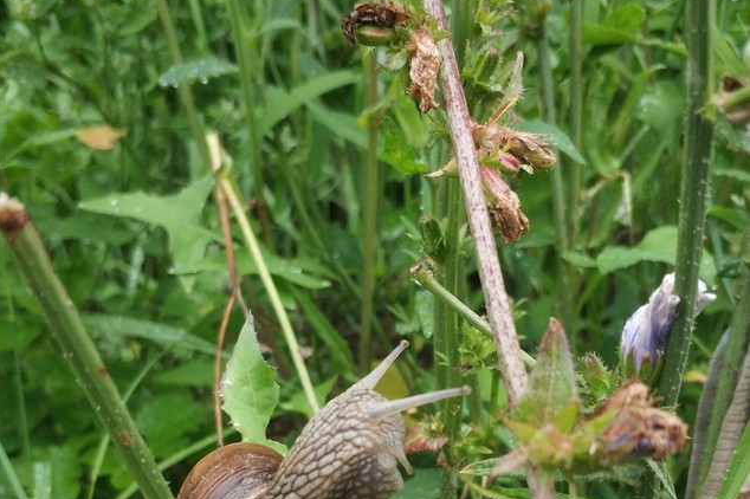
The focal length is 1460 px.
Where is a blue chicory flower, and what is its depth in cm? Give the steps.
Position in the image: (654, 325)
Edges: (624, 364), (699, 282)
Apparent span = √((699 - 624)² + (364 - 282)²) = 111 px
True span ≈ 2.5 cm
Distance = focal length × true span / apparent span = 1460 × 2.5 / 111 = 32.9 cm
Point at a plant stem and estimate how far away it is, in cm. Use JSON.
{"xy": [369, 169], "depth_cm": 50.5}
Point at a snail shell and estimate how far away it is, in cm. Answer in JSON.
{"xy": [227, 496], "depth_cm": 36.4}
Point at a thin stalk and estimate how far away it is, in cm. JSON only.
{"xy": [453, 273], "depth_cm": 38.3}
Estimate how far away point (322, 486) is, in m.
0.36
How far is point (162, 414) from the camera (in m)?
0.53
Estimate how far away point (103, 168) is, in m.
0.63
